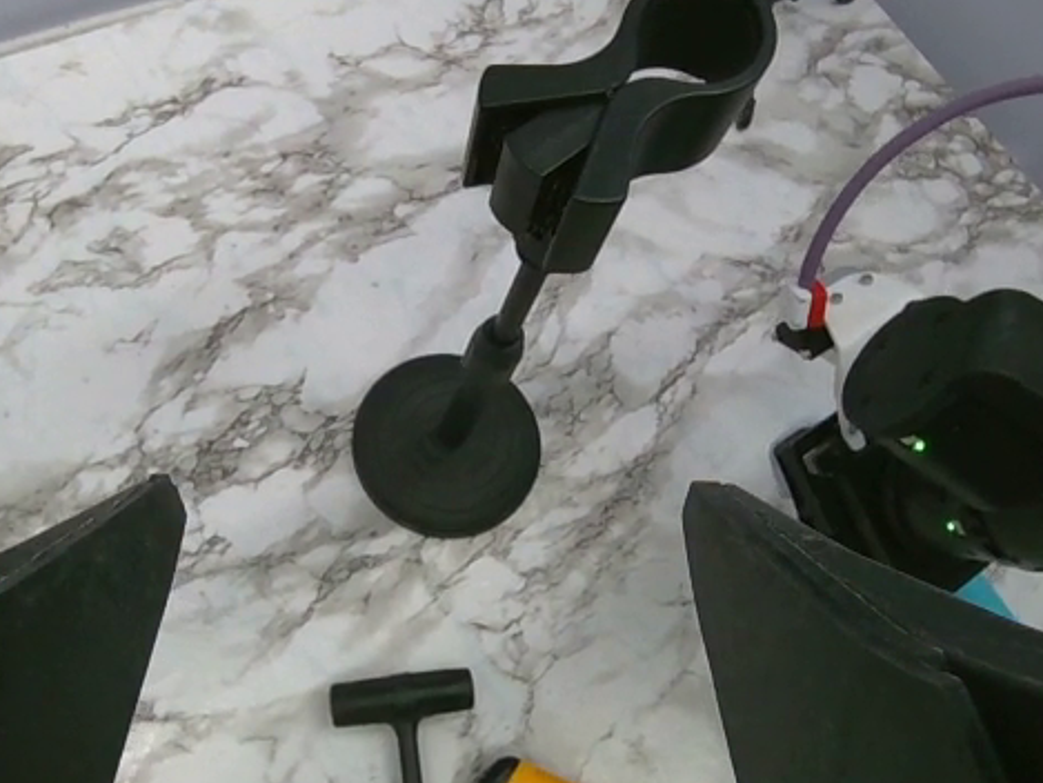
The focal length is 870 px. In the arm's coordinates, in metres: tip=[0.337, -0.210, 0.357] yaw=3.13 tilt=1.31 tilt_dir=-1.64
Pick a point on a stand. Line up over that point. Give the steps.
Stand: at (448, 450)
Spot straight below the gripper: (333, 695)
Gap right in the image ≈ 0.055 m
Gap up in the image ≈ 0.135 m
Image right, in the arm's axes = (cos(yaw), sin(yaw)) = (cos(3.13), sin(3.13)) = (-1.000, 0.012)
Image up, in the arm's axes = (-sin(yaw), cos(yaw)) = (-0.012, -1.000)
Move = gap right × image right + gap up × image up = 0.055 × (-1.000, 0.012) + 0.135 × (-0.012, -1.000) = (-0.057, -0.134) m
Target = tip + move = (0.337, -0.210) + (-0.057, -0.134) = (0.280, -0.344) m
Length of the move = √((-0.057)² + (-0.134)²) = 0.146 m
Lined up before the move (within 0.02 m)? 0.146 ≥ 0.02, so no
